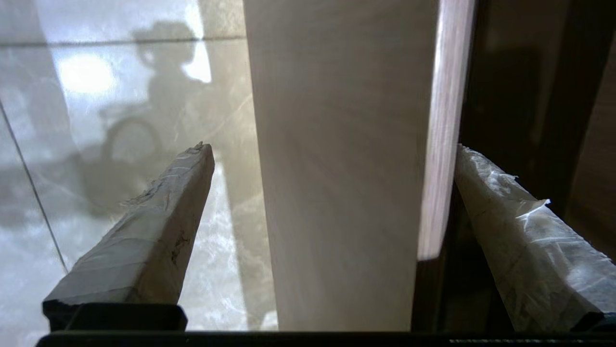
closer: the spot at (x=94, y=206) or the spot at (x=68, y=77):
spot at (x=68, y=77)
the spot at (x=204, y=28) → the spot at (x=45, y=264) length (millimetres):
454
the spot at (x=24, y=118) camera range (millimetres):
428
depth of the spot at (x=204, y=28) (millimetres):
460
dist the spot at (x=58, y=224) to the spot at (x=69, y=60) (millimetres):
252
